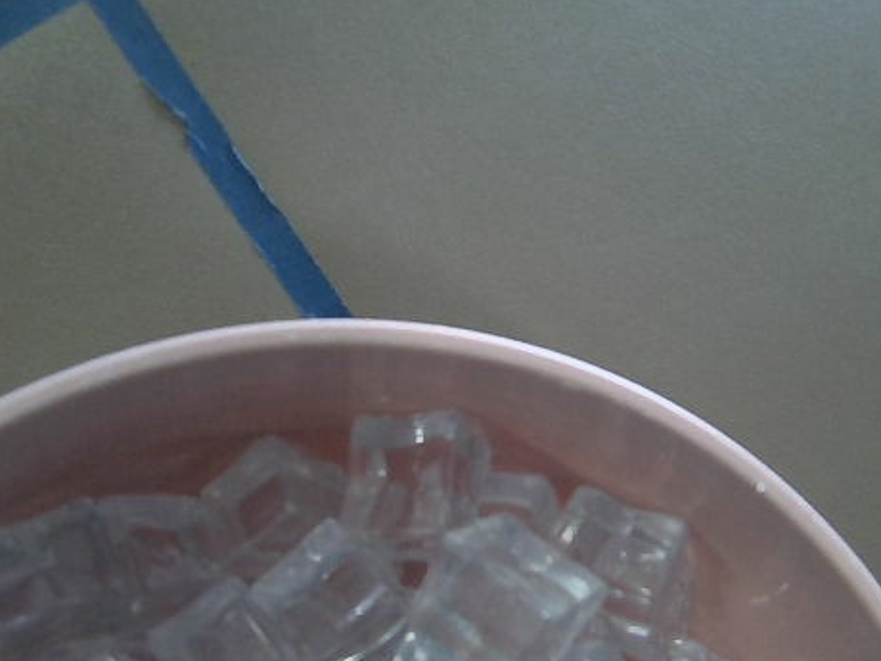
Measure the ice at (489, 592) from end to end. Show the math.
True size ≈ 2.8 cm
Edges: (439, 553), (565, 650)
Size in the image = √((565 - 439)² + (650 - 553)²) = 159 px
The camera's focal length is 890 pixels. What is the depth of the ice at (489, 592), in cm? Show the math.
Depth = focal length · true size / size in the image = 890 · 2.8 / 159 = 15.7 cm
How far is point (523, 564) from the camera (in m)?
0.155
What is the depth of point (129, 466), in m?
0.155
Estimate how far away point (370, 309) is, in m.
0.221
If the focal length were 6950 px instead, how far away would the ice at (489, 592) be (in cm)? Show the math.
Depth = focal length · true size / size in the image = 6950 · 2.8 / 159 = 122.4 cm
